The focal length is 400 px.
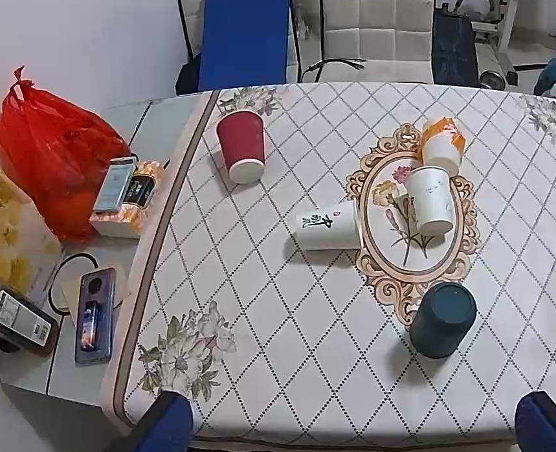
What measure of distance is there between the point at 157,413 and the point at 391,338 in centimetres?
44.8

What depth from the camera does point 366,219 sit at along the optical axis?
606 mm

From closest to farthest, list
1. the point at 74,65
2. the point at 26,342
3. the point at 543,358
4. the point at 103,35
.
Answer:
the point at 543,358
the point at 26,342
the point at 74,65
the point at 103,35

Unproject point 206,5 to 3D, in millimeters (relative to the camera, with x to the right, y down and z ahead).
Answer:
(-274, -760, 1211)

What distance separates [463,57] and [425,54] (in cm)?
60.3

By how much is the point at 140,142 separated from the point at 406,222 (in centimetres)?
58.5

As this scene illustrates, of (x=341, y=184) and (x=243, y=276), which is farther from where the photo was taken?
(x=341, y=184)

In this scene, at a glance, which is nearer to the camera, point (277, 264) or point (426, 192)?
point (426, 192)

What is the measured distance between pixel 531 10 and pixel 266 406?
8.838 ft

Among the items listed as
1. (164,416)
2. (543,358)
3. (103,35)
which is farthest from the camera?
(103,35)

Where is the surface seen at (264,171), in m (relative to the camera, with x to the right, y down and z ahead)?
(-0.025, -0.095, 0.699)

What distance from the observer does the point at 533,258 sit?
513 millimetres

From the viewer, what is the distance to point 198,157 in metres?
0.76

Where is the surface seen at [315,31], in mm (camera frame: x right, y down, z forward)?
(186, -1233, 2294)

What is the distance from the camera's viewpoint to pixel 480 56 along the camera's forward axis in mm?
2006

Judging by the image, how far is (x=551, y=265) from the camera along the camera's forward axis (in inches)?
19.70

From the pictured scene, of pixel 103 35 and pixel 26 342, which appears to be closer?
pixel 26 342

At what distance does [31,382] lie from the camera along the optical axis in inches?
21.83

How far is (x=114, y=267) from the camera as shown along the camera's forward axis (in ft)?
2.12

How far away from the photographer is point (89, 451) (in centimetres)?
80.2

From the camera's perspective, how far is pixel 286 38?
3.949ft

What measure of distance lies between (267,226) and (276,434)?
31.3 centimetres

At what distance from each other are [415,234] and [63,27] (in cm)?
86.7
